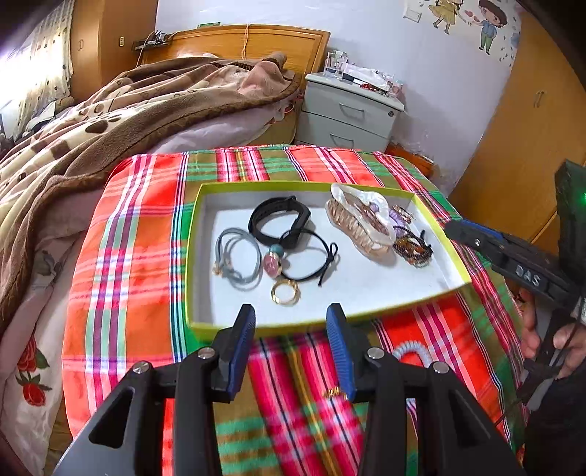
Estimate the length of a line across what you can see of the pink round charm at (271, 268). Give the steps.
True size ≈ 2.1 cm
Edges: (268, 253), (274, 278)
Size in the image = sqrt((274 - 268)^2 + (278 - 253)^2) = 26 px
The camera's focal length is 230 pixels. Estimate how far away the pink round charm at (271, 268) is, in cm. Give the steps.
Distance = focal length * true size / size in the image = 230 * 2.1 / 26 = 18.6 cm
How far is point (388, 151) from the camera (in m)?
1.001
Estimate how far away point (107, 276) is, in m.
0.159
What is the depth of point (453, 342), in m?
0.178
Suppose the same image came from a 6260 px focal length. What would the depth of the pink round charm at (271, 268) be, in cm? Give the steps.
Distance = focal length * true size / size in the image = 6260 * 2.1 / 26 = 505.6 cm
